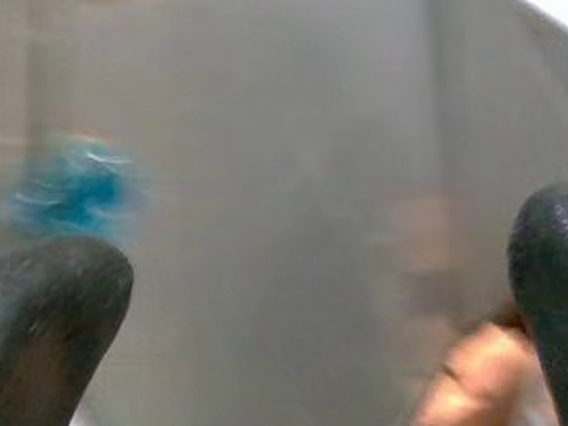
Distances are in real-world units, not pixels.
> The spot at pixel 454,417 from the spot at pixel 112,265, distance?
The actual distance between the spot at pixel 454,417 and the spot at pixel 112,265 is close to 767 mm.
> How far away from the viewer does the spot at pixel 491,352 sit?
In camera coordinates, the spot at pixel 491,352 has a depth of 839 mm.
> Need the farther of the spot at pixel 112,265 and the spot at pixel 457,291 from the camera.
In this photo, of the spot at pixel 112,265 and the spot at pixel 457,291, the more distant one is the spot at pixel 457,291.
